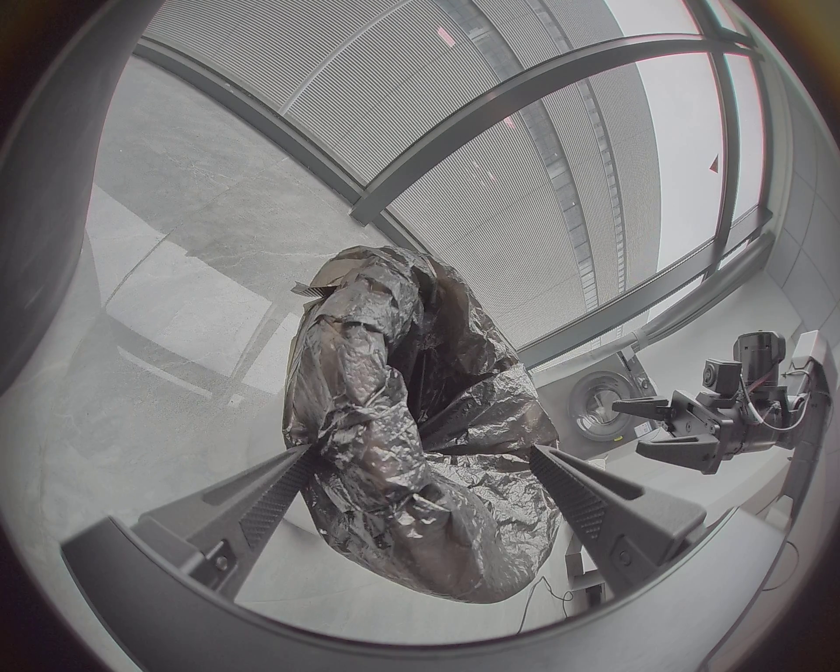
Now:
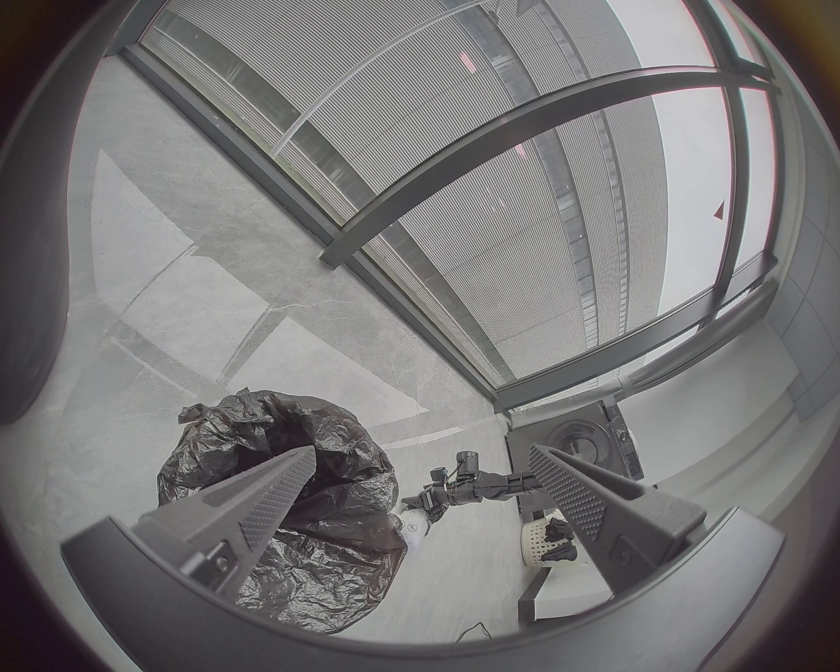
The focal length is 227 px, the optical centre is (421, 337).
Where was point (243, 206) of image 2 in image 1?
[270, 162]
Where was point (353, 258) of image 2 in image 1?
[381, 216]
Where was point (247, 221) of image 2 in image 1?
[277, 175]
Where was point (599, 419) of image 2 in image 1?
[620, 370]
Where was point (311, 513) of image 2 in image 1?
[453, 424]
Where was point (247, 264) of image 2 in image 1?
[286, 212]
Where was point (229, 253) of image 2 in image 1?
[266, 201]
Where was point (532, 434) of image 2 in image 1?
[556, 391]
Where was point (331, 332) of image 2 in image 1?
hidden
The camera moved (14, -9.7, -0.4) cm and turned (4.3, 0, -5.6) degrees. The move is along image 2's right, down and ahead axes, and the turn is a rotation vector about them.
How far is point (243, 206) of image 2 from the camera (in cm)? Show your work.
Same point in image 1: (270, 162)
Lens distortion: too large to triangulate
Estimated depth ≈ 46.4 cm
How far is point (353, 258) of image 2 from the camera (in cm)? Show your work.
Same point in image 1: (381, 216)
Lens distortion: too large to triangulate
Estimated depth ≈ 76.2 cm
